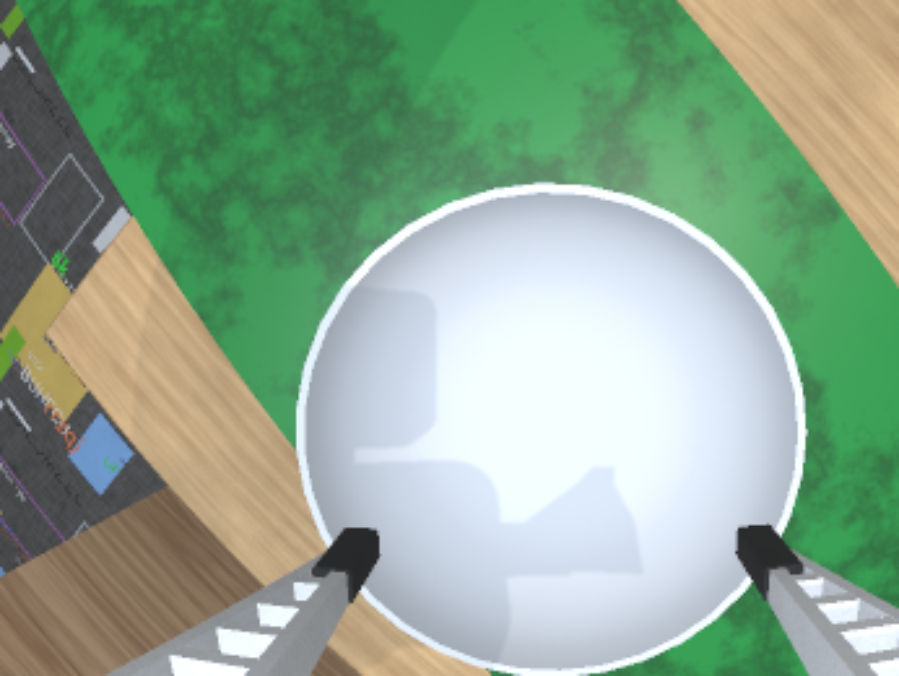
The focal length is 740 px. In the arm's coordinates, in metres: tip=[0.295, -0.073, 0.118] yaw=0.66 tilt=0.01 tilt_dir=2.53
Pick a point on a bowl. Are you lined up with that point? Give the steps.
Bowl: pixel (552, 427)
Spot straight below the gripper: (558, 418)
Gap right in the image ≈ -0.002 m
Gap up in the image ≈ -0.005 m
Image right, in the arm's axes = (cos(yaw), sin(yaw)) = (cos(0.66), sin(0.66)) = (0.790, 0.613)
Image up, in the arm's axes = (-sin(yaw), cos(yaw)) = (-0.613, 0.790)
Move = gap right × image right + gap up × image up = -0.002 × (0.790, 0.613) + (-0.005) × (-0.613, 0.790) = (0.001, -0.005) m
New position = tip + move = (0.295, -0.073) + (0.001, -0.005) = (0.296, -0.078) m
Distance to move = √(0.001² + (-0.005)²) = 0.005 m
Lined up (within 0.02 m)? 0.005 < 0.02, so yes
